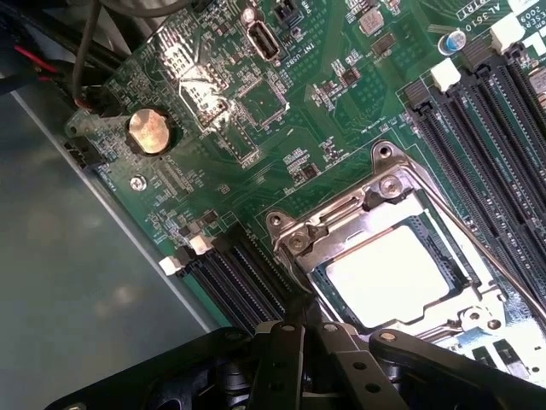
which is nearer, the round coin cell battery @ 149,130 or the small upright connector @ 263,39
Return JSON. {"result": "small upright connector"}
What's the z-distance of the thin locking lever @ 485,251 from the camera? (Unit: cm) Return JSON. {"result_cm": 11.9}
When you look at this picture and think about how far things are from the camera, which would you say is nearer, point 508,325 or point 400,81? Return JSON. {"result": "point 400,81"}
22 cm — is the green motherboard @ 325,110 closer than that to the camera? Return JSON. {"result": true}
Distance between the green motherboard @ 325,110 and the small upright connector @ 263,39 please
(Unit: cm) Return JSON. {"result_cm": 3.6}
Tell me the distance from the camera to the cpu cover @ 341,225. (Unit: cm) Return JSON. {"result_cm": 14.3}
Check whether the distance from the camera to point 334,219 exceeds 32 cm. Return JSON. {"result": false}
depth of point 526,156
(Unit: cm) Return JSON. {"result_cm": 12.3}
